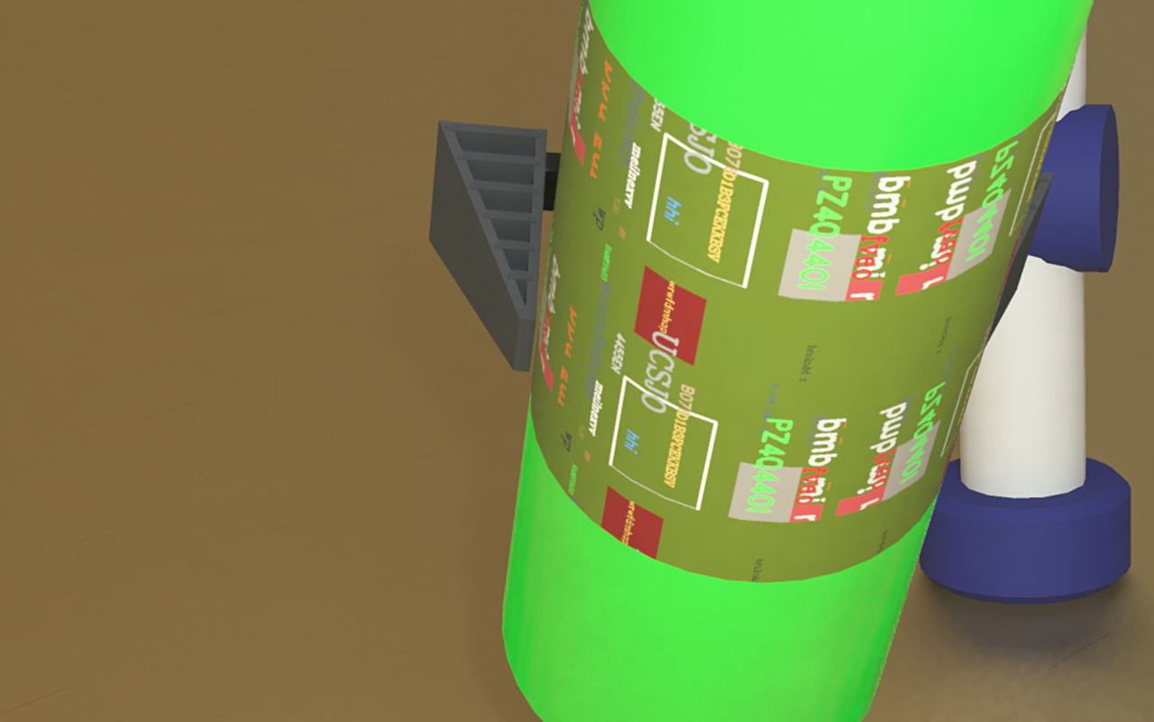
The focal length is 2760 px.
> Estimate depth: the spot at <30, 568>. Tell me briefly.
106cm.
> I need to know which is nearer the camera, the spot at <523, 106> or the spot at <632, 615>. Tell me briefly.
The spot at <632, 615> is closer to the camera.
> Check: the spot at <949, 504> nearer than 220cm to camera?
yep
> Determine whether the spot at <519, 439> or the spot at <738, 27> is closer to the camera. Tell me briefly.
The spot at <738, 27>, it seems.
> Say the depth of the spot at <726, 686>. Tell me briefly.
Close to 57cm.
